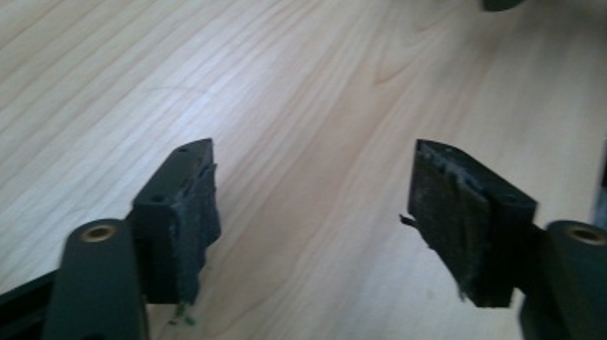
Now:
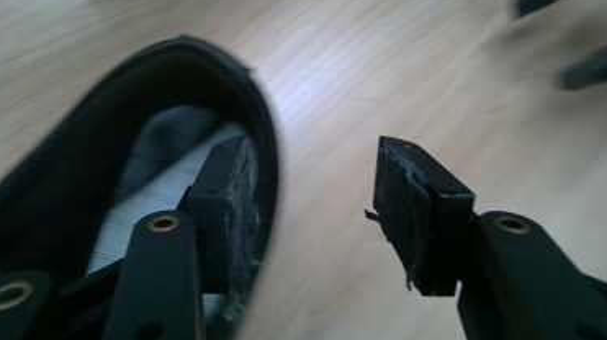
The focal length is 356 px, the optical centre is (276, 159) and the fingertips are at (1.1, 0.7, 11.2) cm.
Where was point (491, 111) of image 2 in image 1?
[387, 79]
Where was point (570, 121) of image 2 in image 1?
[495, 66]
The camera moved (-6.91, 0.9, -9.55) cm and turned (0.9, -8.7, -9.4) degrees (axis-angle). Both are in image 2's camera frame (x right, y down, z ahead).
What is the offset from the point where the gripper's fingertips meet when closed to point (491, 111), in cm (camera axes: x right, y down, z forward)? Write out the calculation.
Match in image 1: (387, 79)
Lens distortion: small, but the parallax is too slight for a reliable depth
Depth by eye ≈ 25.2 cm
Right of the camera ≈ 15.4 cm
Down from the camera ≈ -3.4 cm
Offset = (right, down, depth) - fingertips = (15.4, -3.4, 25.2) - (1.1, 0.7, 11.2) = (14.3, -4.1, 14.0) cm
Between the fingers? no
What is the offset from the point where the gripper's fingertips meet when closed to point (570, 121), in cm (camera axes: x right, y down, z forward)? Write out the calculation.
Match in image 1: (495, 66)
Lens distortion: small, but the parallax is too slight for a reliable depth
Depth by eye ≈ 26.3 cm
Right of the camera ≈ 22.0 cm
Down from the camera ≈ -2.8 cm
Offset = (right, down, depth) - fingertips = (22.0, -2.8, 26.3) - (1.1, 0.7, 11.2) = (20.9, -3.5, 15.1) cm
Between the fingers? no
